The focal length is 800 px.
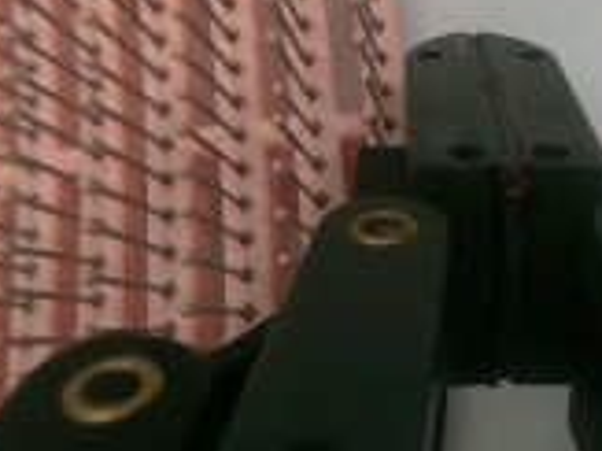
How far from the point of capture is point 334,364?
2.43 inches

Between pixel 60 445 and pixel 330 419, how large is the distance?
0.019 metres

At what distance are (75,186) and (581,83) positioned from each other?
0.071 m

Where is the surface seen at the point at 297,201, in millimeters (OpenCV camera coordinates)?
(0, -3, 105)

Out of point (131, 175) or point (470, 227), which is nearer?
point (470, 227)

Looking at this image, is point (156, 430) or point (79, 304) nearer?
point (156, 430)

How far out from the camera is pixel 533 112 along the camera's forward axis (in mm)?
86

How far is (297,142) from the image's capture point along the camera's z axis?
0.105m

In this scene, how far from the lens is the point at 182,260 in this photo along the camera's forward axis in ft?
0.350

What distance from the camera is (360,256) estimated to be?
0.073 m

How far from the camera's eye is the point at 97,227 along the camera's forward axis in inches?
4.32

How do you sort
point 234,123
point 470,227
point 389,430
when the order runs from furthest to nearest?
1. point 234,123
2. point 470,227
3. point 389,430

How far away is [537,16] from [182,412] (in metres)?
0.079

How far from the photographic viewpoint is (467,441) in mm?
104

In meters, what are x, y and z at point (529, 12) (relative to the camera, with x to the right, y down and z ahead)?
(0.033, -0.031, 0.112)

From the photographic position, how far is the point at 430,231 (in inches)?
2.96

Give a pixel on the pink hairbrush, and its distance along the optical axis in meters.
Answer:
(94,138), 0.112 meters

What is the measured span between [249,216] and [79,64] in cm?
3.2
